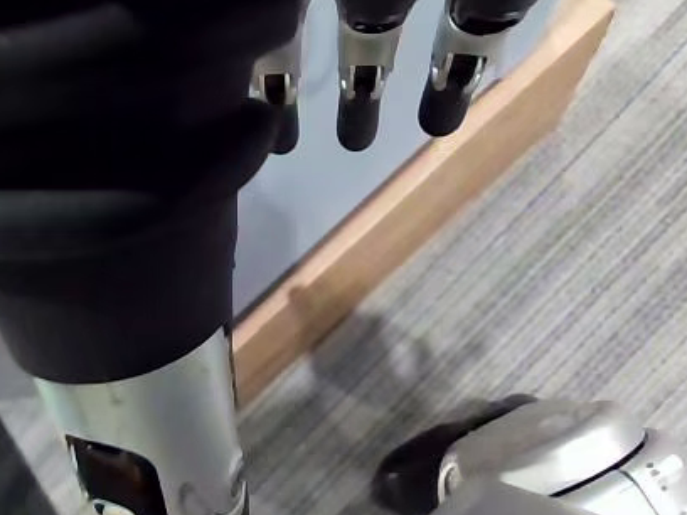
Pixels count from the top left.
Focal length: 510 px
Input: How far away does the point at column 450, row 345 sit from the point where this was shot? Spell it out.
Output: Fifty-seven centimetres.
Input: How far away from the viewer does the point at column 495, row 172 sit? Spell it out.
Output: Fifty-nine centimetres.
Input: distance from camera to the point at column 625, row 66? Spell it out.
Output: Sixty-one centimetres.
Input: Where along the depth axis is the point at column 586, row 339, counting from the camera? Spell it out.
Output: Fifty-five centimetres.
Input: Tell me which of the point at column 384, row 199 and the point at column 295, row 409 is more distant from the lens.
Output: The point at column 295, row 409.
